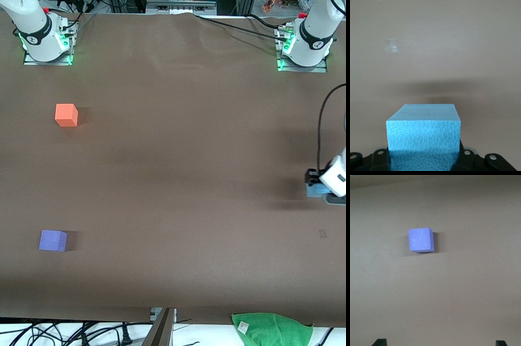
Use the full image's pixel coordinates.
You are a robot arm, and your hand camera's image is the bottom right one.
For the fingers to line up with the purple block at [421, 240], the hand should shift 3 in to the left.
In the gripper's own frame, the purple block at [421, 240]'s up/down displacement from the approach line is 5 in up.
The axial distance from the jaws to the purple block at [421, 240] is 14 in.
